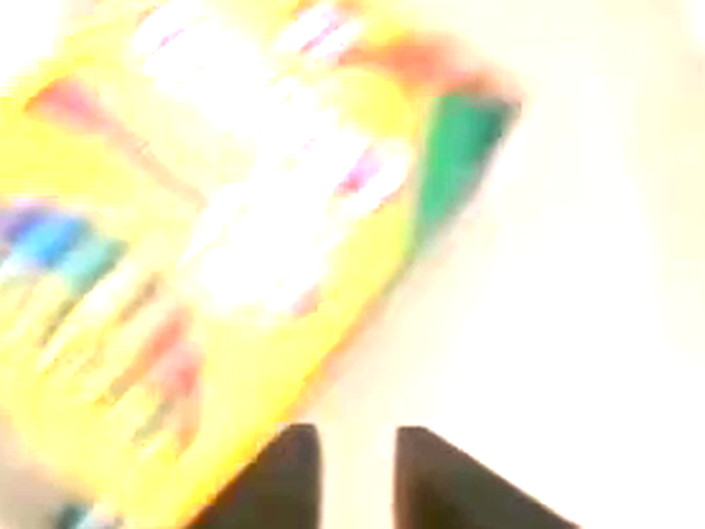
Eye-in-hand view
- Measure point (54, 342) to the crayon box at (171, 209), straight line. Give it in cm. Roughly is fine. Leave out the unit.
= 3
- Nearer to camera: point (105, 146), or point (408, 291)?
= point (105, 146)
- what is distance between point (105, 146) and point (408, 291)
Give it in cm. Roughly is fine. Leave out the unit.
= 6
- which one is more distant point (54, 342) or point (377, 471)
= point (377, 471)
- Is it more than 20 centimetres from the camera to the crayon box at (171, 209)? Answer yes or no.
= no
